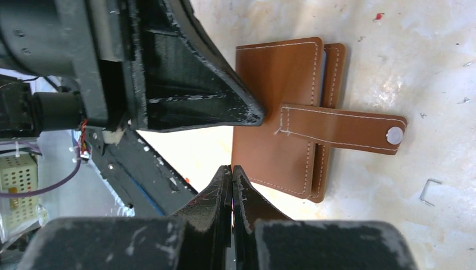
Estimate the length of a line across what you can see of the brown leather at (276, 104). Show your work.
Physical size ~ 10.2 cm
Opposite edges: (273, 188), (280, 41)
Apparent size = sqrt((280 - 273)**2 + (188 - 41)**2) = 147 px
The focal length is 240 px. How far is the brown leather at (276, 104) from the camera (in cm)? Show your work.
Distance from the camera = focal length * physical size / apparent size = 240 * 10.2 / 147 = 16.7 cm
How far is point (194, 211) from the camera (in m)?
0.079
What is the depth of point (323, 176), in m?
0.160
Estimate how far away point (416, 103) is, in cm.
12.9
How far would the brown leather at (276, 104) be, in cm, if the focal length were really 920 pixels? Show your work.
Distance from the camera = focal length * physical size / apparent size = 920 * 10.2 / 147 = 63.8 cm
